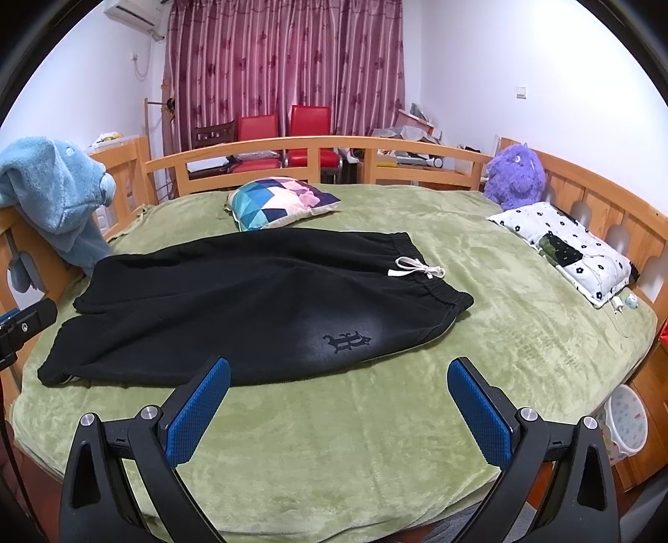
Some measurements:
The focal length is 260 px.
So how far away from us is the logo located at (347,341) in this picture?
16.2 inches.
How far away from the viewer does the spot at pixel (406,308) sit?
18.5 inches.
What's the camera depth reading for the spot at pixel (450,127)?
69.7 inches.
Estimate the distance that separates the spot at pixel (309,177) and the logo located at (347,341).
38.0 inches.
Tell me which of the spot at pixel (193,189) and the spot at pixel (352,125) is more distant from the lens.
The spot at pixel (352,125).
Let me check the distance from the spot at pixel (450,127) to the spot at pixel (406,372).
87.0 inches.
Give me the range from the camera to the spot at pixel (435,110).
74.9 inches.
